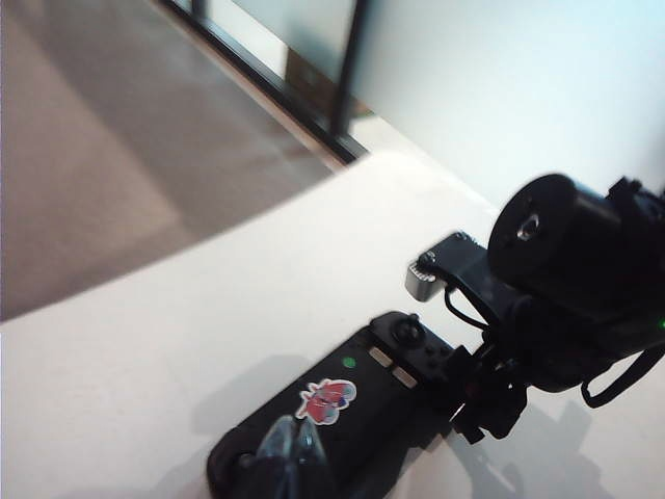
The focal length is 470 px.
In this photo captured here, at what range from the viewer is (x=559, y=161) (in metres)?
1.171

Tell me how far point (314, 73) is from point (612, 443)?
1792 millimetres

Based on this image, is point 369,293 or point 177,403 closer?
point 177,403

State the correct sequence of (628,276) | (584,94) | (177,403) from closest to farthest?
(628,276), (177,403), (584,94)

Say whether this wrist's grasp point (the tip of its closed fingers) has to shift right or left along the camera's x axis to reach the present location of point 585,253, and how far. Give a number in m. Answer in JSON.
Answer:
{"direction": "right", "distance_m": 0.119}

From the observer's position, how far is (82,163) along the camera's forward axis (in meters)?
1.634

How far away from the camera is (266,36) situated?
2.113 m

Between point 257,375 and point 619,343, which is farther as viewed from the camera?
point 257,375

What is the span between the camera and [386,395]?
37.4 centimetres

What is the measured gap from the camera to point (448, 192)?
644 mm

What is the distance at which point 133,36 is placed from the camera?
2240 millimetres

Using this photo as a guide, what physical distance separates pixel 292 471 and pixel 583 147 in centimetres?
120.8

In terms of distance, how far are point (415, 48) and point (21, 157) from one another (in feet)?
4.374

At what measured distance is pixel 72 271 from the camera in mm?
1353

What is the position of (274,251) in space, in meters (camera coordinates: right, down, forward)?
(-0.070, 0.000, 0.499)

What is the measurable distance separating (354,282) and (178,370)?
0.195 metres

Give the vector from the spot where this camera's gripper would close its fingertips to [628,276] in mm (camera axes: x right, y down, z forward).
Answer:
(140, -27, 122)

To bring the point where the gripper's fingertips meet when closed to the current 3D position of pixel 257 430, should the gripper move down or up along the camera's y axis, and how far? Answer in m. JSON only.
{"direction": "down", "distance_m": 0.088}

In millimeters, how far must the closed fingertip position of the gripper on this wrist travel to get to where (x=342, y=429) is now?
269

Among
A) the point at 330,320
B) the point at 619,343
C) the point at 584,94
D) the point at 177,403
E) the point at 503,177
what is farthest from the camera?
the point at 503,177

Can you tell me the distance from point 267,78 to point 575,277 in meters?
2.100

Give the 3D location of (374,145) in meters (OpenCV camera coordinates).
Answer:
(0.135, -0.430, 1.912)

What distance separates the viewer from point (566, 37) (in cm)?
105.2

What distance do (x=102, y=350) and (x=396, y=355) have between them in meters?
0.238

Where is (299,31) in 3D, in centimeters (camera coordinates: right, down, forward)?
(-16.2, -85.6, 185.1)

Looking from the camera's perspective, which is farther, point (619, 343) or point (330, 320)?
point (330, 320)

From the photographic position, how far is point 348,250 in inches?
20.68
